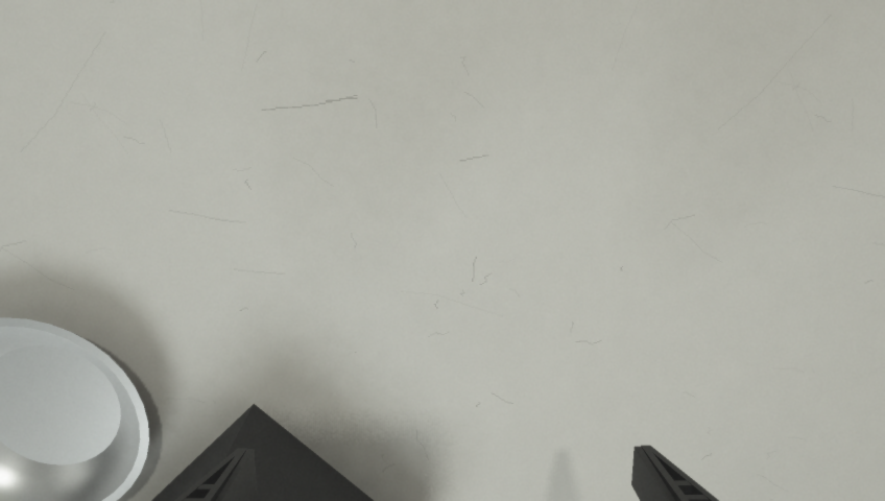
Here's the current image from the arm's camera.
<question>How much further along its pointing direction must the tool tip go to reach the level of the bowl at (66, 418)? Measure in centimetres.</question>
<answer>5.2 centimetres.</answer>
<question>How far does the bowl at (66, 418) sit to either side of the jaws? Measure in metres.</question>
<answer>Left 0.136 metres.</answer>
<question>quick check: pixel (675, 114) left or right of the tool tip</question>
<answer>Right.</answer>
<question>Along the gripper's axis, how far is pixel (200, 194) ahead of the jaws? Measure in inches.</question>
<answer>2.1 inches.</answer>
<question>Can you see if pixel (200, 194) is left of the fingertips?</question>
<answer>Yes.</answer>
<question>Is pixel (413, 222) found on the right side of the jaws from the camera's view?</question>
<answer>No.</answer>
